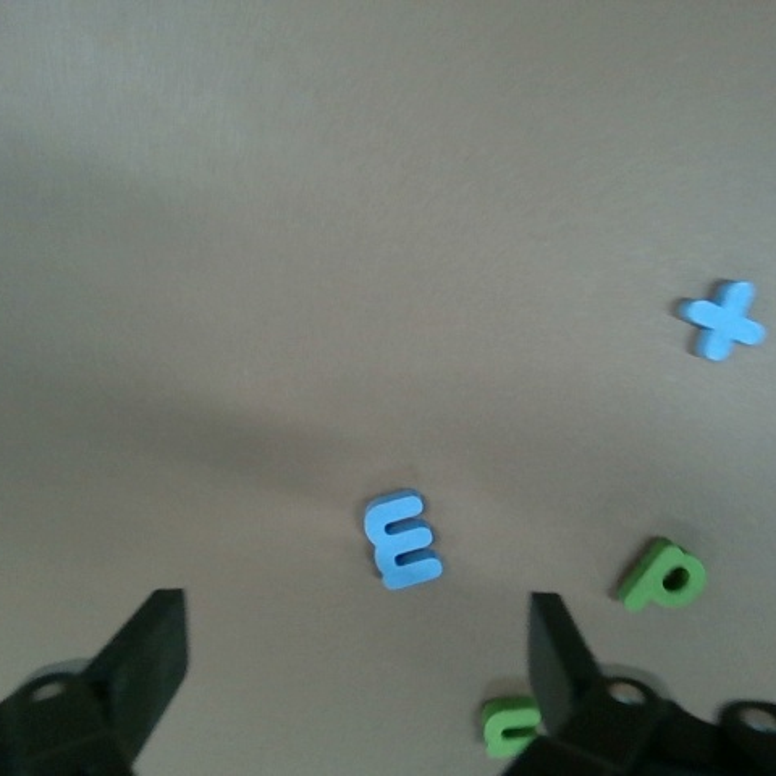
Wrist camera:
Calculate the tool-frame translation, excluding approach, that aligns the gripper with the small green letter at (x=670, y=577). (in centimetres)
12.3 cm to the right and 2.1 cm down

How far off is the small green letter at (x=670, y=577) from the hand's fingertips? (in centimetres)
15.5 cm

